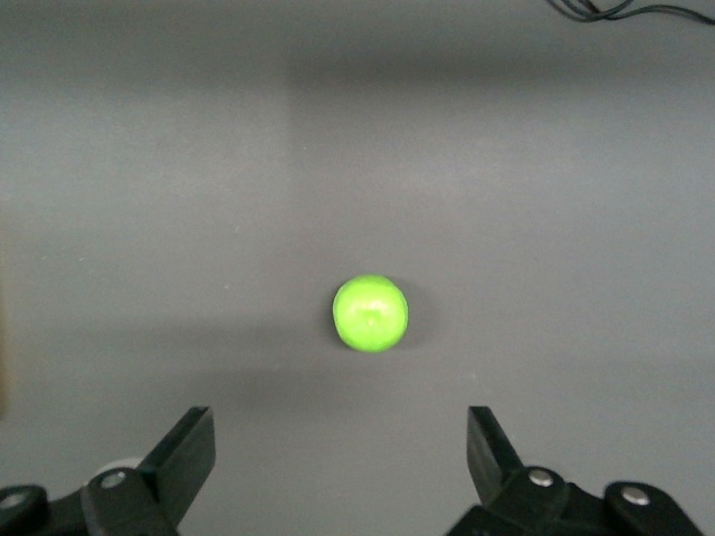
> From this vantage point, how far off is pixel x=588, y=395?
48.5 cm.
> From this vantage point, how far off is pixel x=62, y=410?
50.2 cm.
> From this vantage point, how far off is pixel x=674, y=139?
45.0 cm.
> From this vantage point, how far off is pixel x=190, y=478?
13.1 cm.
